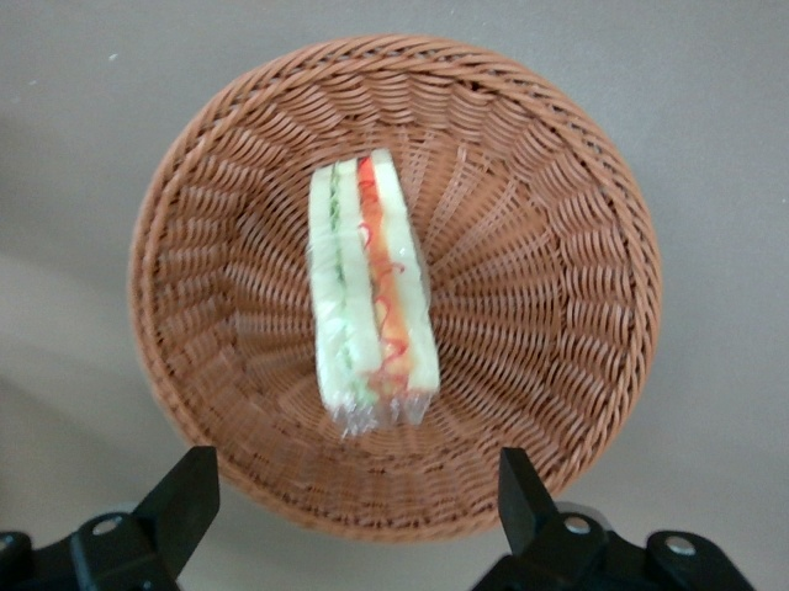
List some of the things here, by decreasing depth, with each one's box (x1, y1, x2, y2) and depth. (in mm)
- brown wicker basket: [131, 36, 661, 542]; 288 mm
- wrapped sandwich: [308, 149, 440, 435]; 197 mm

